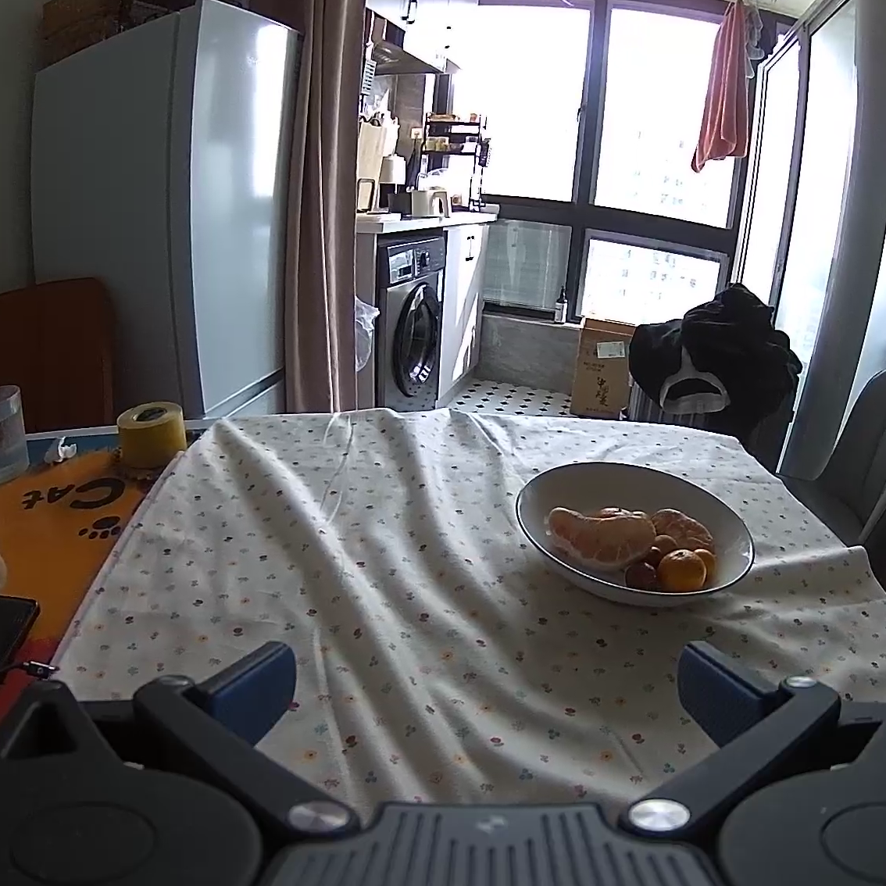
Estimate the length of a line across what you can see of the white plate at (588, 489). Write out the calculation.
Real size ≈ 20.4 cm
Edges: (516, 506), (751, 565)
Apparent size = √((751 − 516)² + (565 − 506)²) = 242 px
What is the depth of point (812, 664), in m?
0.390
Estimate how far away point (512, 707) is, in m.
0.346
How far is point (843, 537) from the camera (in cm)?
114.3
